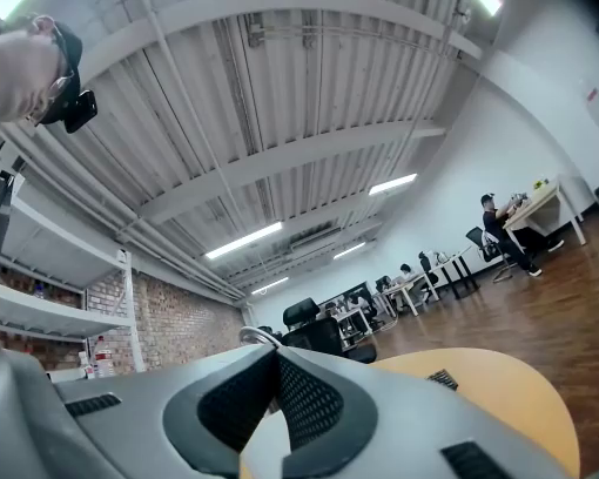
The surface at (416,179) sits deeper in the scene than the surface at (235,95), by 229 centimetres.
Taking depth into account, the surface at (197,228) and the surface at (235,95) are 192 centimetres apart.
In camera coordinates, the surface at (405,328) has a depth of 279 centimetres.
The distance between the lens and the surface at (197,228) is 252 centimetres.
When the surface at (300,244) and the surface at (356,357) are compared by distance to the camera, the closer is the surface at (356,357).
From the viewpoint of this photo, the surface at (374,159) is 308 centimetres away.
